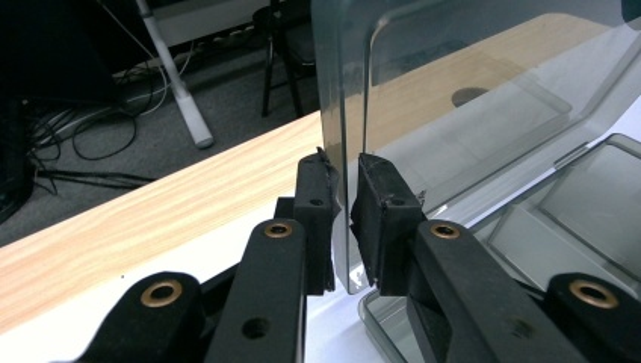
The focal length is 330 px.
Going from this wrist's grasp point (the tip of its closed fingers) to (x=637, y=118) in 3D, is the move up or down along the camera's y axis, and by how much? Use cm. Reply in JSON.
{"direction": "up", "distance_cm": 5.4}

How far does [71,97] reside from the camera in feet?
4.303

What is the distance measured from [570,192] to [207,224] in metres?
0.249

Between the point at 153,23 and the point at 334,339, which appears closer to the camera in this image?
the point at 334,339

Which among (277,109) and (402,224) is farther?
(277,109)

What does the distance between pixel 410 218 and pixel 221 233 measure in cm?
17.7

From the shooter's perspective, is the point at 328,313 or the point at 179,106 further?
the point at 179,106

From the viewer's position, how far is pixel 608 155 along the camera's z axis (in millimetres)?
204

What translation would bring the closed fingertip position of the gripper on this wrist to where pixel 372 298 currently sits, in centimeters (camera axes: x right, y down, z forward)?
(1.3, 4.9, 3.1)

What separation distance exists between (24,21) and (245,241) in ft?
4.426

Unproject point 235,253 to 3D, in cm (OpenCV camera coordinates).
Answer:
(-5.6, 4.7, 21.6)

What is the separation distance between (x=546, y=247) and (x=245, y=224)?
180 millimetres

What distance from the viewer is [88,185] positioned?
1187 millimetres

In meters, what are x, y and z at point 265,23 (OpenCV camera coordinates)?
(-0.164, -0.469, 0.969)

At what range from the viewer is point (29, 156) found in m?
1.285

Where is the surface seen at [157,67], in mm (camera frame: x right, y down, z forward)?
(-834, -587, 1675)

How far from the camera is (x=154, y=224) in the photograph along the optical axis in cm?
26.4

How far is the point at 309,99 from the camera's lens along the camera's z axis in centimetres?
144.7

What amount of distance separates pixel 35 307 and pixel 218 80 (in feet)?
4.982

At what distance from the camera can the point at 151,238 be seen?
0.255 meters

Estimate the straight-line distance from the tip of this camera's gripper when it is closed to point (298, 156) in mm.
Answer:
196

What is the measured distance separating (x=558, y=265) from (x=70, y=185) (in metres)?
1.458

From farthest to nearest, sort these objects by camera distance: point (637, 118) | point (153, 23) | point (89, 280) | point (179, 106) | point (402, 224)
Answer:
point (179, 106) > point (153, 23) > point (637, 118) > point (89, 280) > point (402, 224)

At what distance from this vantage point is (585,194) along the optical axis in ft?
0.613

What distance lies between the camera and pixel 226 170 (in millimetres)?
299

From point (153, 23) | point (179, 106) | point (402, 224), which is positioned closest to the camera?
point (402, 224)

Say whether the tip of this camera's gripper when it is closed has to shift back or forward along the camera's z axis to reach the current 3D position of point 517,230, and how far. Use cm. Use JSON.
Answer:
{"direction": "forward", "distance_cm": 6.6}
